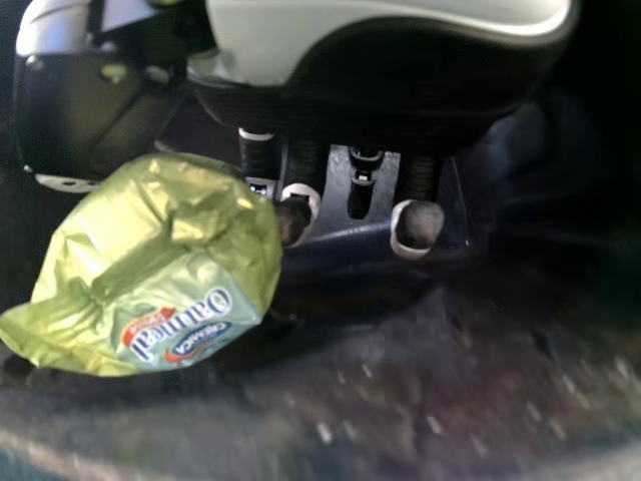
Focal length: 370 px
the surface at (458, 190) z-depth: 298 millimetres
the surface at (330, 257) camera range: 315 millimetres
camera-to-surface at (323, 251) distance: 318 millimetres
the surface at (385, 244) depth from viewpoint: 308 millimetres
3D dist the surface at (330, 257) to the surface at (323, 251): 9 millimetres
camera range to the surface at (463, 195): 291 millimetres
